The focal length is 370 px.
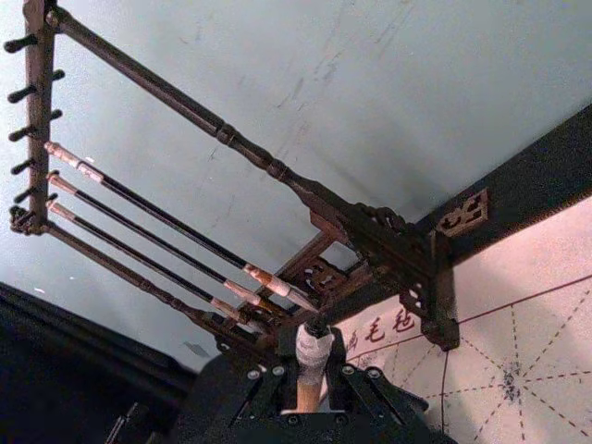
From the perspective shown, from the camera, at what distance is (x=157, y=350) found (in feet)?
3.173

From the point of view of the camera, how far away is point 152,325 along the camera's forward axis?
851mm

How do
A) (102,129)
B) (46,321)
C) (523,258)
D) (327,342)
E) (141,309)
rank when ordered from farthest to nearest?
(46,321), (141,309), (102,129), (523,258), (327,342)

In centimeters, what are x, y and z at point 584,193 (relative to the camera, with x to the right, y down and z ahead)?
(17.7, -1.8, 22.0)

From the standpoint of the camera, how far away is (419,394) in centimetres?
24.3

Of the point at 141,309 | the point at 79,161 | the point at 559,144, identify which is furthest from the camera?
the point at 141,309

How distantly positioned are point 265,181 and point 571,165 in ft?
0.924

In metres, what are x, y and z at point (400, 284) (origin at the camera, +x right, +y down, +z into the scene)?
(0.073, 0.043, 0.252)

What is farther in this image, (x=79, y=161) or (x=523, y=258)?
(x=79, y=161)

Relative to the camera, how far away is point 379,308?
1.139ft

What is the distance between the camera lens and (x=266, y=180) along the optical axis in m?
0.417

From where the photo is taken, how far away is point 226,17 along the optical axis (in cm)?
29.6

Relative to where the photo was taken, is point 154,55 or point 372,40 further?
point 154,55

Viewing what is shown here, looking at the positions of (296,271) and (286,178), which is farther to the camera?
(296,271)

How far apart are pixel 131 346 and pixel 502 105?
986mm

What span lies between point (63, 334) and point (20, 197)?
0.731m

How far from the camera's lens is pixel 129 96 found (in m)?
0.385

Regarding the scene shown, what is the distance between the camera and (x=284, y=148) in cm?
37.6

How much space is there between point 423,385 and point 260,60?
0.286 metres

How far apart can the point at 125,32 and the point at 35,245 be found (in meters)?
0.570

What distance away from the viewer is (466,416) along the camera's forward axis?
0.204 m

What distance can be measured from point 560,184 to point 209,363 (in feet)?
2.758

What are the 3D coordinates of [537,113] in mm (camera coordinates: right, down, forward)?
(189, -85, 280)
